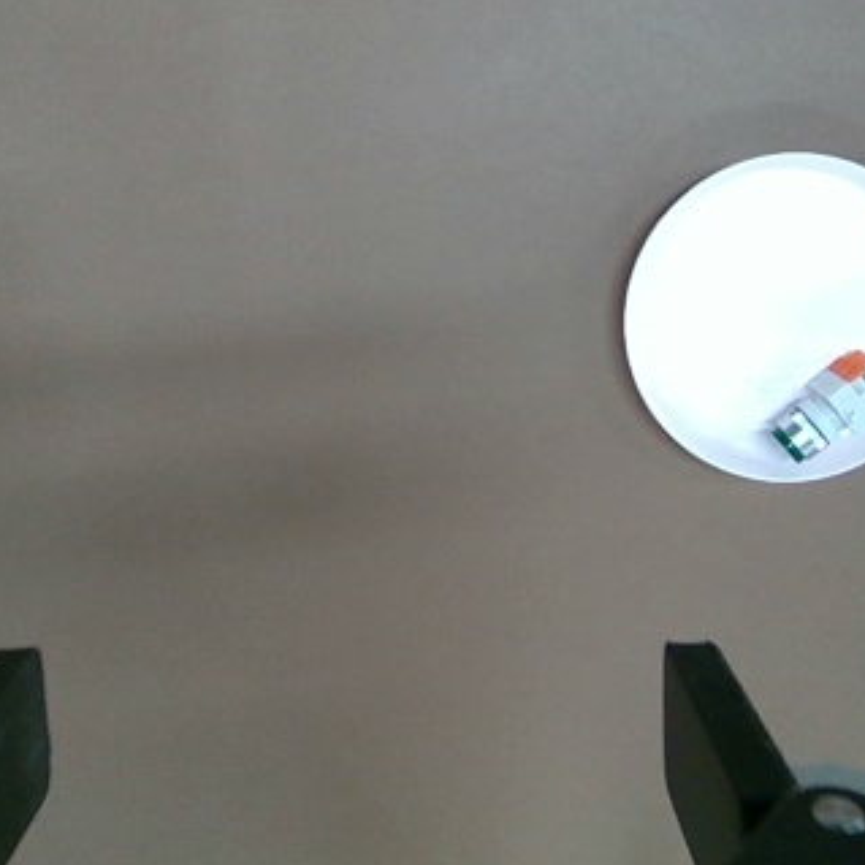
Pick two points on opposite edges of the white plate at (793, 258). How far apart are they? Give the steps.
True size ≈ 18.4 cm
Edges: (791, 153), (791, 481)
Apparent size = 481 − 153 = 328 px
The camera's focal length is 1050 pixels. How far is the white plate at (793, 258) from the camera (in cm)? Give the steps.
Depth = focal length × true size ÷ apparent size = 1050 × 18.4 ÷ 328 = 58.9 cm
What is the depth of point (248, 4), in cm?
58.8
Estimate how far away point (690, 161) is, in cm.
59.1
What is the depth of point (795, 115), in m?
0.586
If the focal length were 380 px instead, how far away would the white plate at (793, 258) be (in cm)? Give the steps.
Depth = focal length × true size ÷ apparent size = 380 × 18.4 ÷ 328 = 21.3 cm
